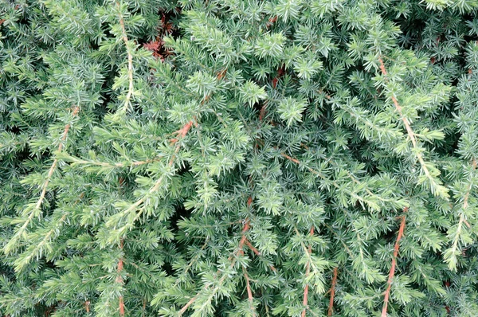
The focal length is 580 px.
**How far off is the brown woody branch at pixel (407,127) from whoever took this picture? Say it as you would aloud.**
Fifty-three centimetres

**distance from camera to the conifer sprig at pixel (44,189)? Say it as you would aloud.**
Fifty-seven centimetres

